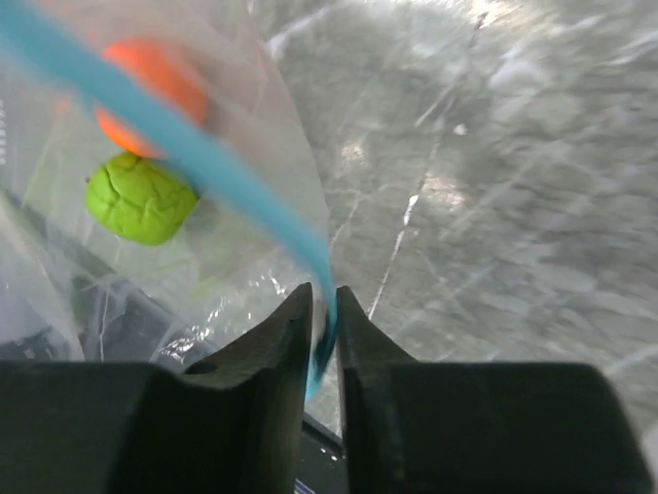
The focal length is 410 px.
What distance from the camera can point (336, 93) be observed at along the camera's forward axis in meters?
0.231

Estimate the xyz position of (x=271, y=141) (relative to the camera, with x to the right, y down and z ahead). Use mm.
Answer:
(-43, -68, 265)

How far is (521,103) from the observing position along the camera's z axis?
0.607 feet

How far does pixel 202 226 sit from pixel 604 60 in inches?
11.15

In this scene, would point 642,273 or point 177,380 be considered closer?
point 177,380

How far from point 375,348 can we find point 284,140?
199mm

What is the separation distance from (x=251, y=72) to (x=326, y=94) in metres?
0.056

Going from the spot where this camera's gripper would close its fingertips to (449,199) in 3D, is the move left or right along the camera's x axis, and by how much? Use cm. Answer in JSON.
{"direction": "right", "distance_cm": 6.6}

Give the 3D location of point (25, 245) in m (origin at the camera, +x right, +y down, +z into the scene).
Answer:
(-0.400, 0.001, 0.513)

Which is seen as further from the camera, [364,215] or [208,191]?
[208,191]

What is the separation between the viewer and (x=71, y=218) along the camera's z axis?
44.2cm

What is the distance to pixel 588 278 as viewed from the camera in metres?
0.194

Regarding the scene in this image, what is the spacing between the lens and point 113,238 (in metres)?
0.408

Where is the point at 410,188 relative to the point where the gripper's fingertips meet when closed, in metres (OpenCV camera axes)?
(0.047, -0.050, 0.078)

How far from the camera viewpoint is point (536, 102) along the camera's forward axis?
0.597 feet

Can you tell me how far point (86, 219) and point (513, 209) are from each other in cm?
41.9

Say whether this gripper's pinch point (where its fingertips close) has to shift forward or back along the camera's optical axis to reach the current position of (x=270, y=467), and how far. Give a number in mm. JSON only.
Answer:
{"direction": "back", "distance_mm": 77}

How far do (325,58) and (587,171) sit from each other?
14.7 centimetres

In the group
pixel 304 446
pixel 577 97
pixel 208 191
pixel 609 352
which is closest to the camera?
pixel 577 97

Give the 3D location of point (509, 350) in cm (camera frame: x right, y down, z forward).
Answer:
(9.8, 6.0, 22.8)

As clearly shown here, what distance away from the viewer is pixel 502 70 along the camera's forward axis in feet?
0.607

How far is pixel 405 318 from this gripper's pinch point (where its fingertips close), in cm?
12.2

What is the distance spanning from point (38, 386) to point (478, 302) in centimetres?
22.2

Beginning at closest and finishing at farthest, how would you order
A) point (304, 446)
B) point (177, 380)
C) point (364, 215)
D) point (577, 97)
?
point (177, 380)
point (577, 97)
point (364, 215)
point (304, 446)

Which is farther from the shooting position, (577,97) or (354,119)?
(354,119)

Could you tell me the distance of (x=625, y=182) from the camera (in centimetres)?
17.5

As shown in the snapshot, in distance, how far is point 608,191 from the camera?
0.587 ft
